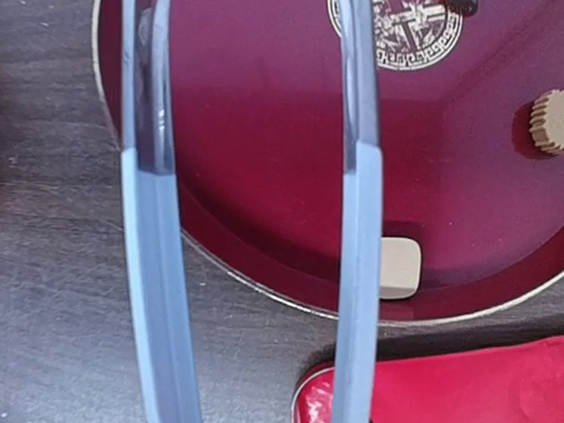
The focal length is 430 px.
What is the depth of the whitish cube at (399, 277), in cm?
18.7
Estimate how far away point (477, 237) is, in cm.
18.2
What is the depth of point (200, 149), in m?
0.20
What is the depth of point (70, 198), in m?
0.22
